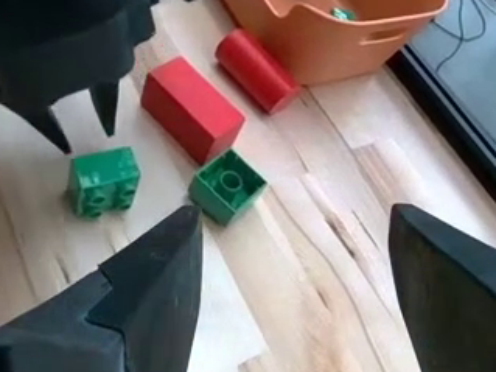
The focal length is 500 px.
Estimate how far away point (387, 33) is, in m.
0.361
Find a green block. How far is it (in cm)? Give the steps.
Location: (104, 173)
Opposite edges: (97, 152), (109, 209)
Span in pixels = √((109 - 97)² + (209 - 152)²) = 58 px
Physical span ≈ 3.2 cm
Depth = focal length · physical span / span in pixels = 500 · 3.2 / 58 = 27.6 cm
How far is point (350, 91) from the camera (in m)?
0.408
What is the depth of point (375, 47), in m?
0.367
